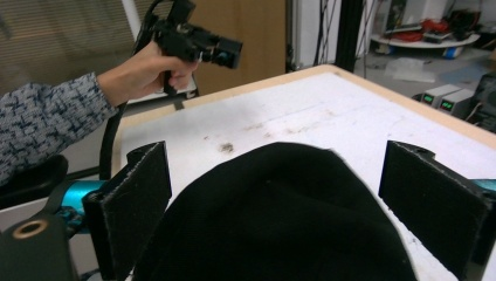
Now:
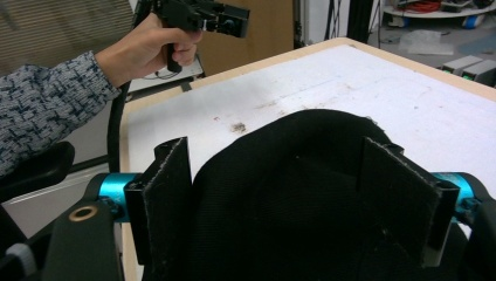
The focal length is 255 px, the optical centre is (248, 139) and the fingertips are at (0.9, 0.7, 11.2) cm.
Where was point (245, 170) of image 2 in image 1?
[223, 191]
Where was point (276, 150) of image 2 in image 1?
[250, 175]
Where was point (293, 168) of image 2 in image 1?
[265, 190]
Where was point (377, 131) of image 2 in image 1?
[338, 161]
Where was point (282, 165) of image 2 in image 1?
[254, 188]
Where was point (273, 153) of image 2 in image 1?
[247, 178]
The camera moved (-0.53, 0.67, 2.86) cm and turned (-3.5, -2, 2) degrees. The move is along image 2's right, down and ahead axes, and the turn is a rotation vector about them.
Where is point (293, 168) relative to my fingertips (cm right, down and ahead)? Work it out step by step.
Same point in image 1: (265, 190)
Lens distortion: small
With the camera's turn undone = (265, 190) rotated by (3.5, 2, -2) degrees = (275, 173)
Parallax in x = 275 - 293 = -18 px
Pixels from centre = 275 - 248 = 27 px
Depth = (focal length * move right - pixels from centre * move ahead) / parallax = (255 * (-0.53) - 27 * 2.86) / (-18) = (-135.15 - 77.22) / (-18) = -212.37 / (-18) = 11.8 cm
Right of the camera = (x - centre x) * depth / focal length = (293 - 248) * 11.8 / 255 = 2.1 cm
Down from the camera = (y - centre y) * depth / focal length = (168 - 139) * 11.8 / 255 = 1.3 cm
From the fingertips = (right, down, depth) - fingertips = (2.1, 1.3, 11.8) - (0.9, 0.7, 11.2) = (1.2, 0.6, 0.6) cm
If I closed now, would that point be between the fingertips? yes
